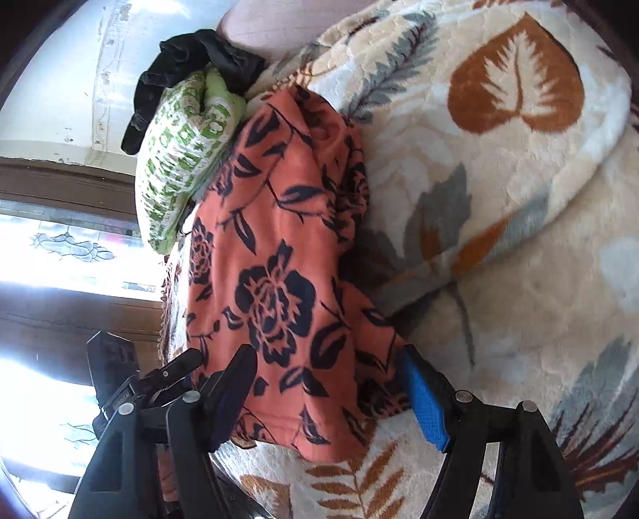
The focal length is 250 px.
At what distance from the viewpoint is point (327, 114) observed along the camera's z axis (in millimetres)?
141

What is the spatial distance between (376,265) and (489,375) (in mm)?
104

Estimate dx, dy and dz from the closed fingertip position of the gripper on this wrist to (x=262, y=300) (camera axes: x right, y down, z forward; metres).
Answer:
(-0.039, -0.025, 0.022)

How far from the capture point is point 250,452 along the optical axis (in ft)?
0.797

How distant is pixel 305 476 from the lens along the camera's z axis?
0.576 feet

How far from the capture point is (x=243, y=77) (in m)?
0.318

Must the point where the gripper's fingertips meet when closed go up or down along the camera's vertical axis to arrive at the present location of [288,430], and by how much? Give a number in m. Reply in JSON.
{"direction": "down", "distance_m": 0.053}

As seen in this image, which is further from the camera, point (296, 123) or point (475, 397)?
point (296, 123)

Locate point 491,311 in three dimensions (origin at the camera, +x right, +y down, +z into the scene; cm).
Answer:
(9.0, 1.6, 10.8)

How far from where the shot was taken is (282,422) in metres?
0.130

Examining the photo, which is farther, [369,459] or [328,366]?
[369,459]

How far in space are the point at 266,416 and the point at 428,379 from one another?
108 mm

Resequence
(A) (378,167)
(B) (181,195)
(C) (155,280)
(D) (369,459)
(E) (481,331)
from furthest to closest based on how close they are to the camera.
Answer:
(C) (155,280)
(B) (181,195)
(A) (378,167)
(D) (369,459)
(E) (481,331)

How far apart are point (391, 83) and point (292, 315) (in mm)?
222

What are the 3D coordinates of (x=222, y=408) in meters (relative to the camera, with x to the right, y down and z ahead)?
(-0.036, 0.045, 0.074)

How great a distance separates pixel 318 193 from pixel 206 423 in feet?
0.406

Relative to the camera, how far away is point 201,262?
22.1 centimetres

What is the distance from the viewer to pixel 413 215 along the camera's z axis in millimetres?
153

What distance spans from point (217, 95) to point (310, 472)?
0.575m

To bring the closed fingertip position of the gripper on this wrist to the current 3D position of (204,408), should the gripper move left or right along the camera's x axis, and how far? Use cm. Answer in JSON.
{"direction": "left", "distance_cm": 4.2}

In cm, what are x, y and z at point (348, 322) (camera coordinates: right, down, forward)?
(1.3, 2.2, 12.7)

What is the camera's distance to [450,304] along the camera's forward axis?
0.127 meters

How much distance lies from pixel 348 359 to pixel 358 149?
0.529ft

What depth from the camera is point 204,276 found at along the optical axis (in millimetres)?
217

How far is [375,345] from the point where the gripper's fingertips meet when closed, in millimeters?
27

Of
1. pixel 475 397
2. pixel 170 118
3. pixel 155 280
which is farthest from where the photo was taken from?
pixel 155 280

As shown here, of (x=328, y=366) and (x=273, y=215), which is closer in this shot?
(x=328, y=366)
